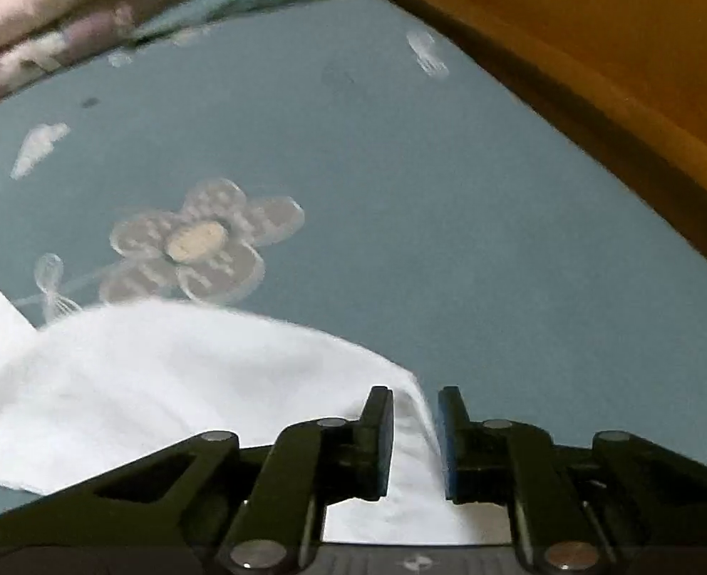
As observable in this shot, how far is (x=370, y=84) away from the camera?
506 millimetres

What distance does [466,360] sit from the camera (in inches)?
10.19

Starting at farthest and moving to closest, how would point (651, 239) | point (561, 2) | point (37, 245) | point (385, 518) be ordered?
point (37, 245), point (561, 2), point (651, 239), point (385, 518)

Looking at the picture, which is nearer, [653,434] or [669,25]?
[653,434]

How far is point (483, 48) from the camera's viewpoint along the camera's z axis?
49.2 centimetres

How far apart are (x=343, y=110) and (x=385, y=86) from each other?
0.06 metres

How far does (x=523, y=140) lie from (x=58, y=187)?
0.44 meters

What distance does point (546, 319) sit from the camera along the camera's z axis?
26.7cm

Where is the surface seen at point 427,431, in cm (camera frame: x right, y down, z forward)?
(3.1, 6.2, 22.4)

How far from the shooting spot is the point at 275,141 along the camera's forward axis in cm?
45.5

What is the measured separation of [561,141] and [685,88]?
125 mm

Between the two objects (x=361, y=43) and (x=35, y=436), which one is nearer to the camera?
(x=35, y=436)

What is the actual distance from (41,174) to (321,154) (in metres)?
0.33

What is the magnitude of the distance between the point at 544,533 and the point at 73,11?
1.05m

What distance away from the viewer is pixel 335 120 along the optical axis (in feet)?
1.52

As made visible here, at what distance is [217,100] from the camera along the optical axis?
0.55 metres

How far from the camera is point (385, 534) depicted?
0.632ft

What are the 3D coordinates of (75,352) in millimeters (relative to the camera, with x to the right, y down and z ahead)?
(-156, 36, 267)

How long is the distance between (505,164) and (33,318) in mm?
366

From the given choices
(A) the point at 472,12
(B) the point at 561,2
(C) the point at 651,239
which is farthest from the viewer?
(A) the point at 472,12

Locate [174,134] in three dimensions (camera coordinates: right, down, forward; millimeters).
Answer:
(-183, -152, 504)

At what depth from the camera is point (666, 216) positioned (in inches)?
11.89
